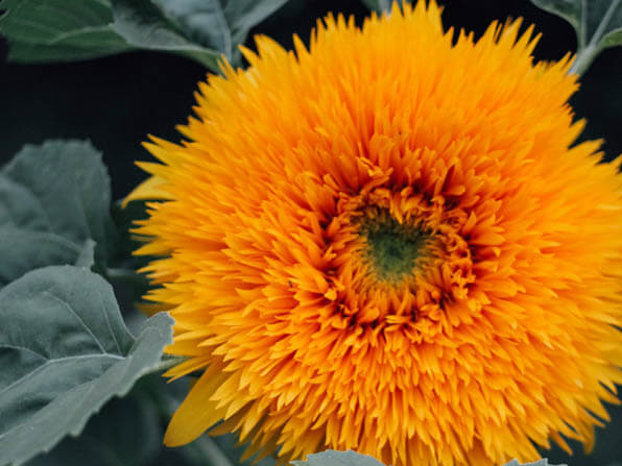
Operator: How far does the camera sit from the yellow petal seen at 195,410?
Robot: 41.2 centimeters
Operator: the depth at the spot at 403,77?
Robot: 41.6 centimeters
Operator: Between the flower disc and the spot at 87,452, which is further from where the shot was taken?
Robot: The spot at 87,452
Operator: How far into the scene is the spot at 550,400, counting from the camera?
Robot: 41.9 centimeters
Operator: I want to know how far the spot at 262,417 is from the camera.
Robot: 41.8 centimeters
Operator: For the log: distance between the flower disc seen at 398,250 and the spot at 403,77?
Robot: 5.0 centimeters
